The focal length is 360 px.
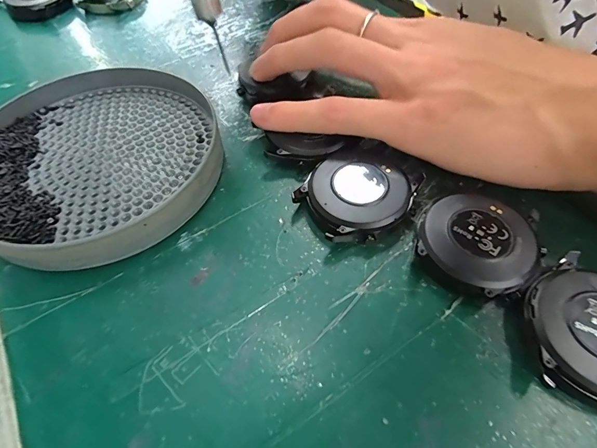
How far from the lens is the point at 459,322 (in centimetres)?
12.9

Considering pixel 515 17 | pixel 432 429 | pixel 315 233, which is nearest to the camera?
pixel 432 429

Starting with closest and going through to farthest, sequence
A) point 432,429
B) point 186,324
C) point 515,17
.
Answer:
point 432,429
point 186,324
point 515,17

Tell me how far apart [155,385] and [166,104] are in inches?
5.58

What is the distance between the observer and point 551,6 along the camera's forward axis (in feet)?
0.735

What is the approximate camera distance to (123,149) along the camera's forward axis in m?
0.174

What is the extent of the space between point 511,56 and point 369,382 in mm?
144

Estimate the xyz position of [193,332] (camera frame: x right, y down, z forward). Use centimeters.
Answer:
(-3.8, 3.9, 13.0)

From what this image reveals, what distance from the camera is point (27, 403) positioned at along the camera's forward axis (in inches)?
4.60

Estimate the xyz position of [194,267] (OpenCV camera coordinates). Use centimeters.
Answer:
(-4.2, 1.8, 14.5)

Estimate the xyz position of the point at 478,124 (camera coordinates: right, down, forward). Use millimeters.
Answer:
(71, -39, 141)

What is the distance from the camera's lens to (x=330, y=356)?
0.405 feet

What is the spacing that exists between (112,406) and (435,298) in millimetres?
117

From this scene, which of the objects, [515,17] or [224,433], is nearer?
[224,433]

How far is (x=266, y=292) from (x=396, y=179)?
0.239 ft

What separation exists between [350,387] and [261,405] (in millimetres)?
30

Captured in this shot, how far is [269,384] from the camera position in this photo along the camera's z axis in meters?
0.119

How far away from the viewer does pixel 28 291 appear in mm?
141

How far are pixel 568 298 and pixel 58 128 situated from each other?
236 mm

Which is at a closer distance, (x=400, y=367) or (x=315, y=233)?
(x=400, y=367)

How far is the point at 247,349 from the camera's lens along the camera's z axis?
0.125 m

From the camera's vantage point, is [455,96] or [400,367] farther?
[455,96]

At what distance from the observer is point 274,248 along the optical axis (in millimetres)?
149
